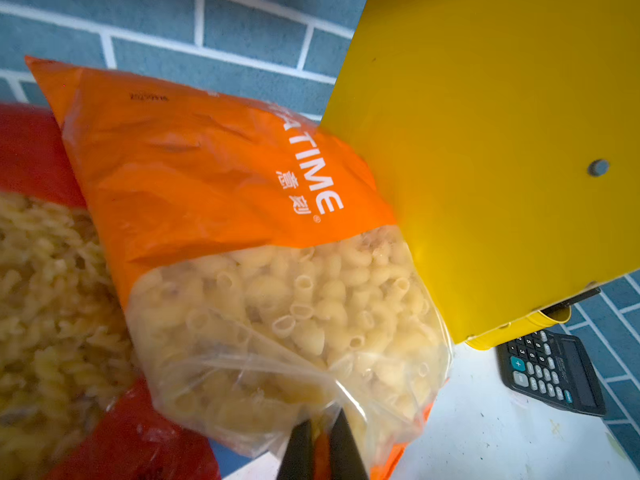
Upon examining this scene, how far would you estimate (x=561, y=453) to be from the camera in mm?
352

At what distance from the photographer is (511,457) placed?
31.9 centimetres

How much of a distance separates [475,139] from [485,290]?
0.069 metres

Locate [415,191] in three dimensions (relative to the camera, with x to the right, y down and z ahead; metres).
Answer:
(0.059, -0.027, 0.168)

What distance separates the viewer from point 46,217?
114 millimetres

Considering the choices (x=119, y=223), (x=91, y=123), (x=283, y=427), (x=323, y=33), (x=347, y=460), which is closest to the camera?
(x=347, y=460)

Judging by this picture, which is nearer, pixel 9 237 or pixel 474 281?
pixel 9 237

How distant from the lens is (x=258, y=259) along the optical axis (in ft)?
0.386

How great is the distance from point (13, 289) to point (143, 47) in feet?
0.656

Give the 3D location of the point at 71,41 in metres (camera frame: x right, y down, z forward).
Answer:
(-0.175, -0.130, 0.201)

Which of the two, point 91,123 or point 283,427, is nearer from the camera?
point 283,427

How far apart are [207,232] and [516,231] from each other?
0.444ft

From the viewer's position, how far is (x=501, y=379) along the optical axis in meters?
0.383

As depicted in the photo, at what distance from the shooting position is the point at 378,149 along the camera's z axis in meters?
0.194

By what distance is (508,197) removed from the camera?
4.85 inches

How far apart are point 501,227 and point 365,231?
6.5 centimetres

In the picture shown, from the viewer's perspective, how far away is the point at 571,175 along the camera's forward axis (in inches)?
4.10
